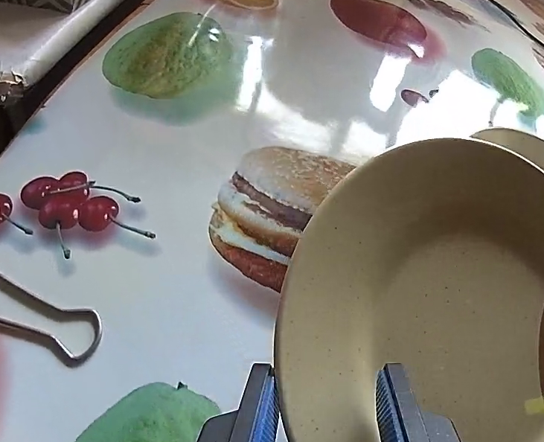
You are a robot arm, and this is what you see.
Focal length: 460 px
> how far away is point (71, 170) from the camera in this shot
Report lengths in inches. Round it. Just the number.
8
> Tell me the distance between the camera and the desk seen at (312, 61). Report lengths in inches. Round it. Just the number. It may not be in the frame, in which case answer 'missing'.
11
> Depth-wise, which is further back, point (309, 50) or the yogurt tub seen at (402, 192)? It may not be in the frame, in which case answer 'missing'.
missing
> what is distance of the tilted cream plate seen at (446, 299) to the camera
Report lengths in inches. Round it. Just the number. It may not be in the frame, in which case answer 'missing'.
6
